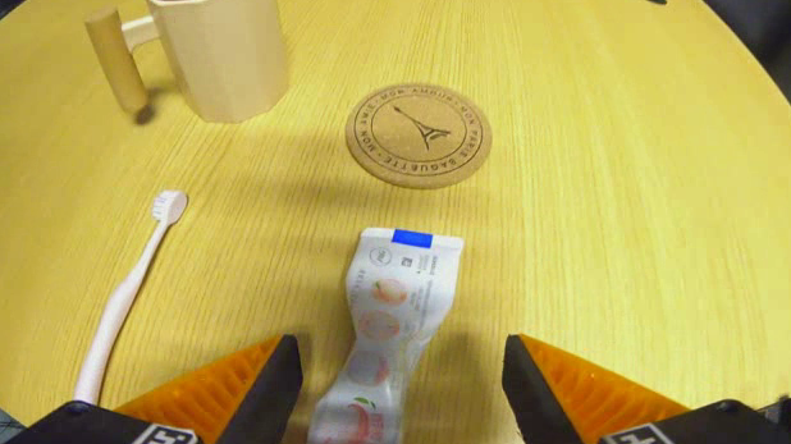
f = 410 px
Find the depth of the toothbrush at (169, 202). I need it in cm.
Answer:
~19.9 centimeters
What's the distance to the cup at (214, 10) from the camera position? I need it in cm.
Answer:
~18.7 centimeters
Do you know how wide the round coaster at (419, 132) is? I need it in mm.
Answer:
~89 millimeters
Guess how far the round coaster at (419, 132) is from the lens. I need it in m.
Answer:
~0.252 meters
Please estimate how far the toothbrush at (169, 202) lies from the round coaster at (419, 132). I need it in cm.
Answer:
~15.5 centimeters
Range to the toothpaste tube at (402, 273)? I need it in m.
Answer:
~0.173 meters
